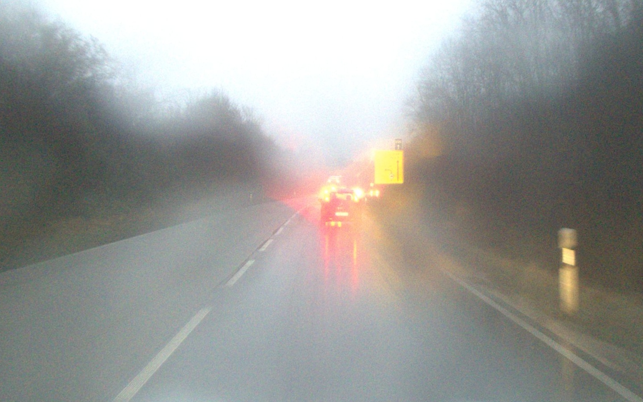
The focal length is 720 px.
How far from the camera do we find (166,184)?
46099 mm

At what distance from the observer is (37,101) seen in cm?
2651

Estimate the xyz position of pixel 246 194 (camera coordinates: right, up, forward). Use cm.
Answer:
(-607, 48, 5909)

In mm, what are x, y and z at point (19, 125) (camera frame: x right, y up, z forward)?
(-10847, 2605, 26185)

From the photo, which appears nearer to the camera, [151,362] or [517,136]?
[151,362]

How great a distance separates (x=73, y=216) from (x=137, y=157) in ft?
41.3

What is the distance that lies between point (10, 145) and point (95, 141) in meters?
11.6

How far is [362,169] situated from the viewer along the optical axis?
5772 centimetres

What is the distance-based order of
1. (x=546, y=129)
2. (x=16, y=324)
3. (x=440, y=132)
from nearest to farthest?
(x=16, y=324), (x=546, y=129), (x=440, y=132)

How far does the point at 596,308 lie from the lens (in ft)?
32.7

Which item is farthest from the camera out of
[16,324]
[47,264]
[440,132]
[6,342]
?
[440,132]

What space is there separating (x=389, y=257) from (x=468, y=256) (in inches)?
1632

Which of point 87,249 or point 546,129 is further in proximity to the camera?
point 546,129

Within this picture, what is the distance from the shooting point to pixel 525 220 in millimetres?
28189

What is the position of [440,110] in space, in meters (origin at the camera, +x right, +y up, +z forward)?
(9.41, 6.81, 56.72)

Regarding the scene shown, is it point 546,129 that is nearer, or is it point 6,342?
point 6,342

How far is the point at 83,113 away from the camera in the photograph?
31.5 meters

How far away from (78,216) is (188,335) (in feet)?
66.6

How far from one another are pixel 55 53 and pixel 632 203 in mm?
22347

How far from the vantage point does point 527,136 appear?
117 ft

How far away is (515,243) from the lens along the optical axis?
28.2 metres

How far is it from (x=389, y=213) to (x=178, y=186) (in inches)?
719

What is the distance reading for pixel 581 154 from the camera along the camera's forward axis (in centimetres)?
2078
